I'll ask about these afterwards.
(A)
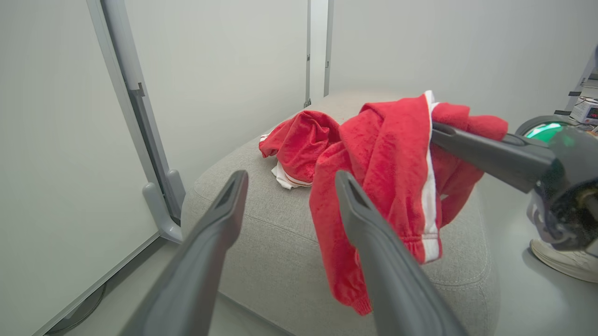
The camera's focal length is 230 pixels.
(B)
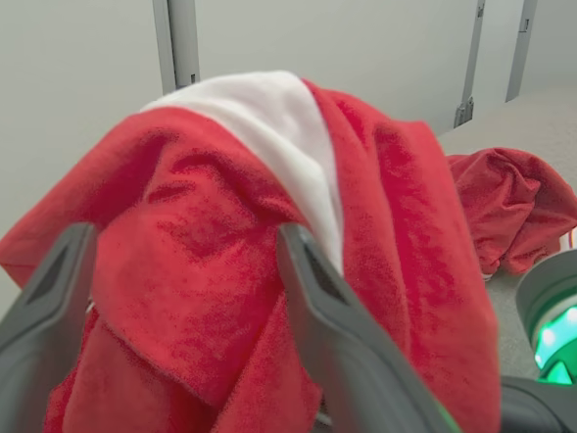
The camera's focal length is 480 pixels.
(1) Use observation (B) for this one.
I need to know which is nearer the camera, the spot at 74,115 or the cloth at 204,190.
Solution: The cloth at 204,190
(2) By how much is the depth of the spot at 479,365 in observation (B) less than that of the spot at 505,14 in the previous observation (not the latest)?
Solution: 811 mm
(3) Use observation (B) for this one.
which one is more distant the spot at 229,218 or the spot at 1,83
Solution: The spot at 1,83
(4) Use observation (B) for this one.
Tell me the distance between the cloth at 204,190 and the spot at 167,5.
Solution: 672 mm
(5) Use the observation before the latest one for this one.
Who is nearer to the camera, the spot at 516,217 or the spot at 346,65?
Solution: The spot at 516,217
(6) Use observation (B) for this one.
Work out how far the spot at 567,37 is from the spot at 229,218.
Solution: 1509 mm
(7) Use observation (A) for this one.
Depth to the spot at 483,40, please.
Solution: 997 mm
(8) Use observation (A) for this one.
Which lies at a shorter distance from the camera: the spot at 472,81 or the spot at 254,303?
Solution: The spot at 254,303
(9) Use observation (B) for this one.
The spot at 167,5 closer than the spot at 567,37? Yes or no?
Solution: Yes
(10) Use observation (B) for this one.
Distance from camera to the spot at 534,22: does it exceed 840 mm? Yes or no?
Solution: Yes
